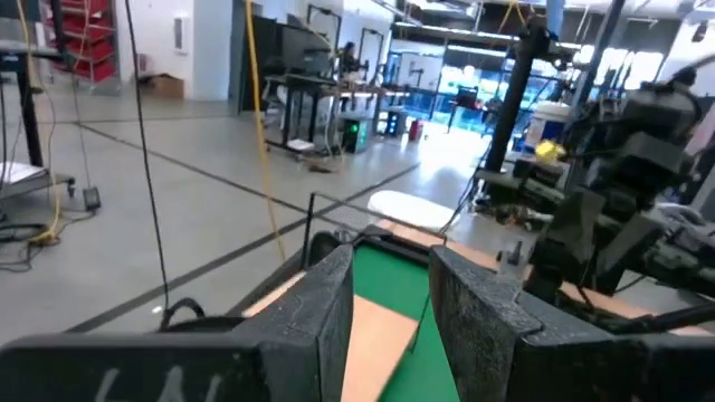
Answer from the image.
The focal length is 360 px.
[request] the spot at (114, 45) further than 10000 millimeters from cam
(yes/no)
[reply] No
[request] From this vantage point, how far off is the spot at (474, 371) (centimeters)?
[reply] It's roughly 7.7 centimeters from the lens.
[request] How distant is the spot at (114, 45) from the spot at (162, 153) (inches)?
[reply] The distance is about 134.6 inches.
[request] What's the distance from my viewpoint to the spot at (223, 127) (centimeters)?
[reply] It's 486.5 centimeters away.
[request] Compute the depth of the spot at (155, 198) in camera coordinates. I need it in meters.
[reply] 2.676 meters, roughly.
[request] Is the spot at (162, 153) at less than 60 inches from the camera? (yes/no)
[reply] No
